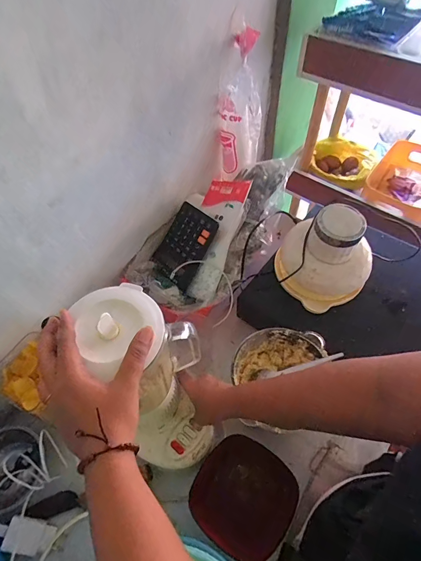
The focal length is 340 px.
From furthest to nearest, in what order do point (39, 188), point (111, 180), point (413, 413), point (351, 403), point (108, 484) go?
point (111, 180) > point (39, 188) > point (351, 403) > point (413, 413) > point (108, 484)

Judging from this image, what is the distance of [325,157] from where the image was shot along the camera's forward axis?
39.77 inches

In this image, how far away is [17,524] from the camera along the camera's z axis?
0.542m

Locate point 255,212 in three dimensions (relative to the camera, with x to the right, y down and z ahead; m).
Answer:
(0.096, -0.144, 0.722)

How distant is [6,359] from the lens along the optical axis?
54.6 centimetres

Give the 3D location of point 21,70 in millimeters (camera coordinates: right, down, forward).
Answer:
(-213, -238, 386)

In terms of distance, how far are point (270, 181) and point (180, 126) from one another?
8.62 inches

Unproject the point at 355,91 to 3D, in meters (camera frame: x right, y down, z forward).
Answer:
(0.299, -0.390, 0.703)

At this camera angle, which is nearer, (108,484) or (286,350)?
(108,484)

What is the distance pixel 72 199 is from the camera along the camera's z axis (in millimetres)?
535

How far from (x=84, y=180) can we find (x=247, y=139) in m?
0.391

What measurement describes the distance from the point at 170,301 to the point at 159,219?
0.199 metres

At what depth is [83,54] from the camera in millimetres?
435

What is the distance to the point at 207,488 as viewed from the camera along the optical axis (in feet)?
1.732

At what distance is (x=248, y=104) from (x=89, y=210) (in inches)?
15.09

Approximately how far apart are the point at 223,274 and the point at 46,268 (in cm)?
31.9

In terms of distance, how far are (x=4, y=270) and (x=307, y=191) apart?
76.4 cm

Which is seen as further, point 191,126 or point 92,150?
point 191,126

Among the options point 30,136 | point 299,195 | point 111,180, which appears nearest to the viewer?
point 30,136

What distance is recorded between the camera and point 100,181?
56.4cm

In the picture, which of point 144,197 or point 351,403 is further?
point 144,197

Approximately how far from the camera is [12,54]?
14.59 inches

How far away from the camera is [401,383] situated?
35.2 centimetres
